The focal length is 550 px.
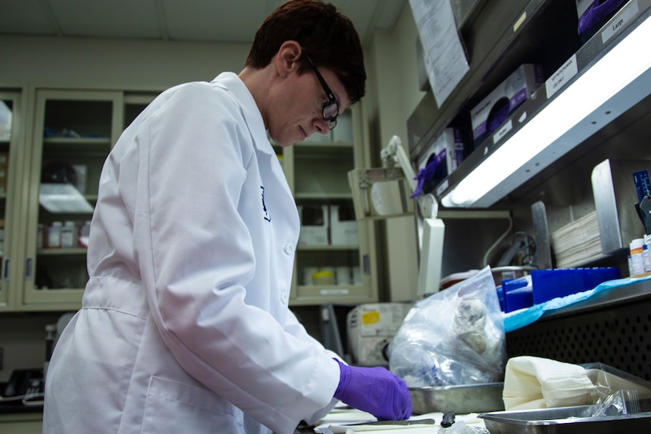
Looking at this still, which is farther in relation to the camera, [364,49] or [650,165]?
[364,49]

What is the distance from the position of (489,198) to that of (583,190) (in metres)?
0.32

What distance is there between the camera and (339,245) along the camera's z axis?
293 cm

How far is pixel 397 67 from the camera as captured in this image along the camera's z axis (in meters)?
3.11

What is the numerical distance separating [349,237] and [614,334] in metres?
2.01

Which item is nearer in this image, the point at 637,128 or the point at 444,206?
the point at 637,128

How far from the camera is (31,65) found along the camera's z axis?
10.5ft

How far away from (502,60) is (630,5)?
514mm

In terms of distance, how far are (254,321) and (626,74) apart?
2.62ft

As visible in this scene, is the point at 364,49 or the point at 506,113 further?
the point at 364,49

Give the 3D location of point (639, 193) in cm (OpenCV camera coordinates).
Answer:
(66, -5, 111)

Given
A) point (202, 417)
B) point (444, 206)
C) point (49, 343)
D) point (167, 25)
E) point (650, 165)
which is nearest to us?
point (202, 417)

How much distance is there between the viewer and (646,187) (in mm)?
1105

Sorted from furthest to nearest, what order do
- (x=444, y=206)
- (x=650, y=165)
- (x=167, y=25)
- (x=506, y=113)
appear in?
1. (x=167, y=25)
2. (x=444, y=206)
3. (x=506, y=113)
4. (x=650, y=165)

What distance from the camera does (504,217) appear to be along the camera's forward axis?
1821 millimetres

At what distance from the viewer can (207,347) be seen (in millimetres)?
730

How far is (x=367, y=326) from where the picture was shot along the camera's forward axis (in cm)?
226

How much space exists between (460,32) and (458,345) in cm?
85

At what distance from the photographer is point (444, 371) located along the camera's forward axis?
1149 millimetres

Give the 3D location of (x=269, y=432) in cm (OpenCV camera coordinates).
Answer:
(-11, 42, 104)

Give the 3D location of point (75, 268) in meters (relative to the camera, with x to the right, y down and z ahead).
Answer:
(-1.27, 0.26, 2.88)

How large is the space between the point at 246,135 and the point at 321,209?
2.08 m

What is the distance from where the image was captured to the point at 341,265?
2923mm
